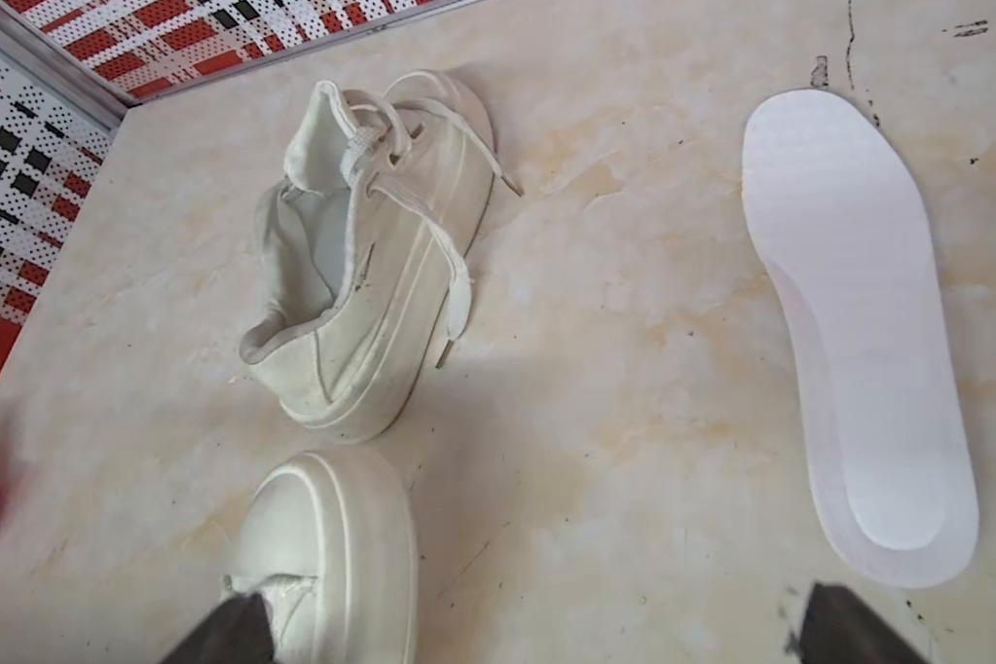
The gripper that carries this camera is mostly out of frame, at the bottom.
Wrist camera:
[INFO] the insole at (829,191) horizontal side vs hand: Right.
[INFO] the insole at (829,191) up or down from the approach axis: Down.
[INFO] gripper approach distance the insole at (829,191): 264mm.
